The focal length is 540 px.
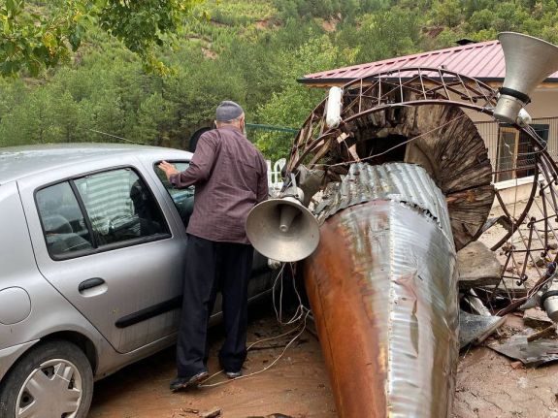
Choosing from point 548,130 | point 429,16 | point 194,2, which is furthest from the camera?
point 429,16

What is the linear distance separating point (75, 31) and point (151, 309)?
3033 millimetres

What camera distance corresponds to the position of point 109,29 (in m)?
7.05

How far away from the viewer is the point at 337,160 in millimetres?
5628

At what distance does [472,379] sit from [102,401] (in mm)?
2493

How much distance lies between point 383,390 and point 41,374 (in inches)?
69.5

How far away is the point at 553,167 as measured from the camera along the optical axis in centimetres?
422

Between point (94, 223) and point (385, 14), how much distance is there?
4198 cm

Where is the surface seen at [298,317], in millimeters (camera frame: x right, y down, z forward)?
(168, 942, 4703)

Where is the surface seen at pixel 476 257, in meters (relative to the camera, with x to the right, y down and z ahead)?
(1.93, 0.47, 5.28)

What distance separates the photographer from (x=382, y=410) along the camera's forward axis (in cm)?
225

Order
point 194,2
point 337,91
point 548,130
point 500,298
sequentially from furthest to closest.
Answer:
point 548,130, point 194,2, point 500,298, point 337,91

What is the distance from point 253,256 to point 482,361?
73.4 inches

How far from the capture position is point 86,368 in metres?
3.08

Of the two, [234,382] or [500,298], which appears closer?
[234,382]

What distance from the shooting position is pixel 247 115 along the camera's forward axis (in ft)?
147

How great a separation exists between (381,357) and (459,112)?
3211 millimetres

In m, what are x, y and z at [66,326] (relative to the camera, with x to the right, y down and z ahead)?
(-1.14, 0.63, 2.92)

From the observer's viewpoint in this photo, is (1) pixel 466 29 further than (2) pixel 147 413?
Yes

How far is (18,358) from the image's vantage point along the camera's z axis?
2732 mm

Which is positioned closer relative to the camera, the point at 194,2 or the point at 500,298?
the point at 500,298

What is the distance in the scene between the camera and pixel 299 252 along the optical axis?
3.12m

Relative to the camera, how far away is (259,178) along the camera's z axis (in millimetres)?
3813
